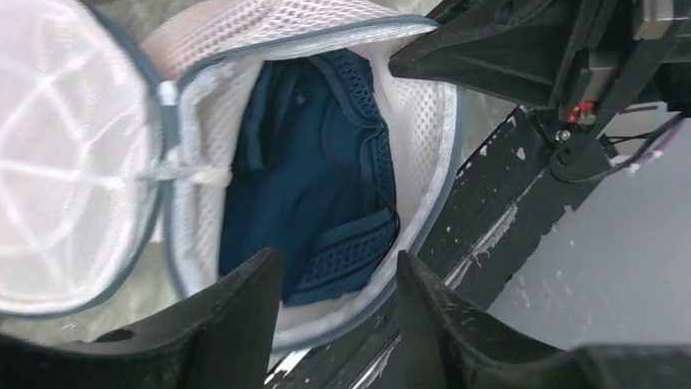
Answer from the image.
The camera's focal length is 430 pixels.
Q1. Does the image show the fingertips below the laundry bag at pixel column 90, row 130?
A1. yes

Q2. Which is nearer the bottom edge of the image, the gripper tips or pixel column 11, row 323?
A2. pixel column 11, row 323

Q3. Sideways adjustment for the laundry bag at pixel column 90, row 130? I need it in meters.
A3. left by 0.110

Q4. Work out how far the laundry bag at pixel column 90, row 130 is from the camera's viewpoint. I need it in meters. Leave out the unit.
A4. 0.187

